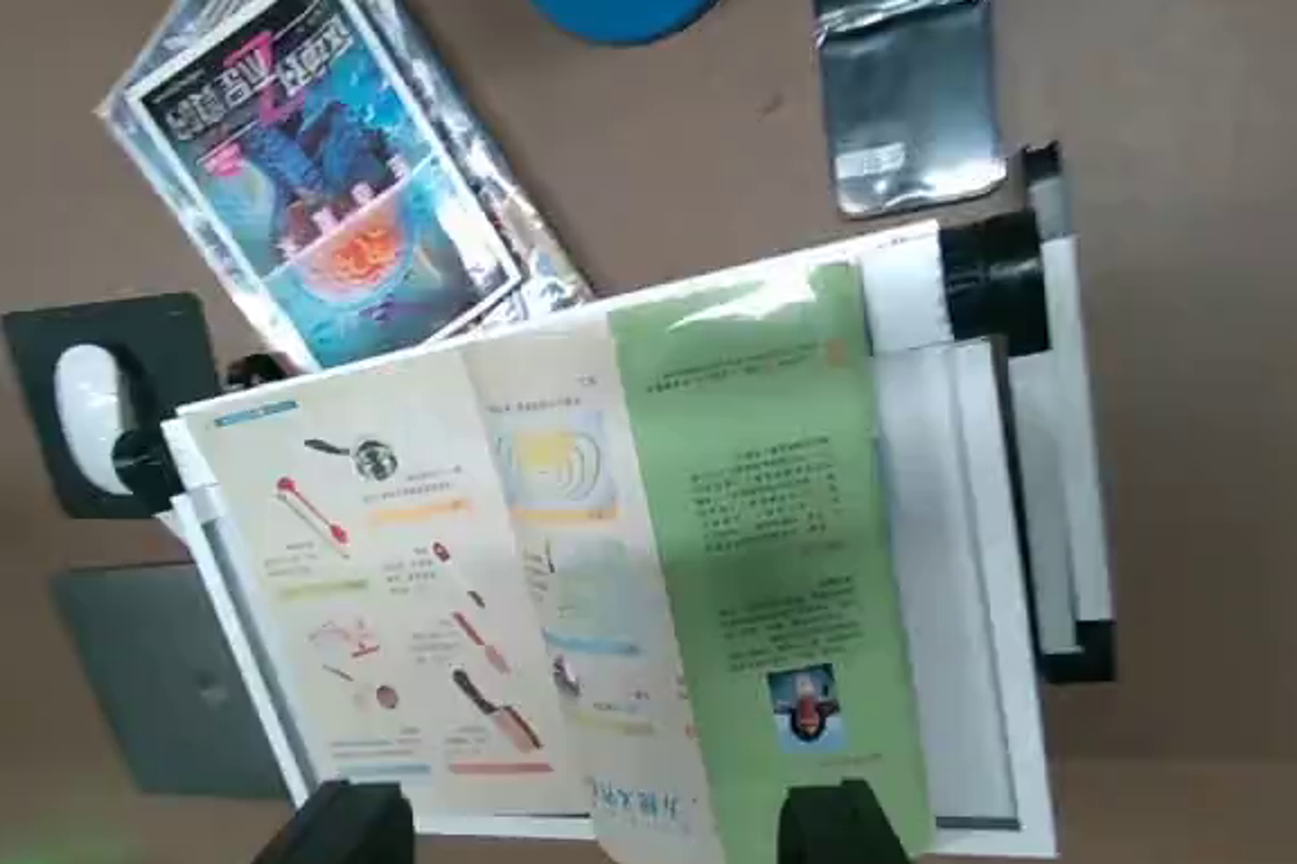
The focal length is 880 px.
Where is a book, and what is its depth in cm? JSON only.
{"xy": [569, 562], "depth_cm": 35.8}
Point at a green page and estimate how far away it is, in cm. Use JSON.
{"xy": [745, 377], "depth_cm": 31.5}
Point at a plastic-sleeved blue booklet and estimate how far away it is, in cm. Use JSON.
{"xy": [319, 181], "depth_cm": 49.4}
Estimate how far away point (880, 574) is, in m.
0.331
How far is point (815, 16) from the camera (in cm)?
40.1
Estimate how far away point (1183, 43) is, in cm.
35.6
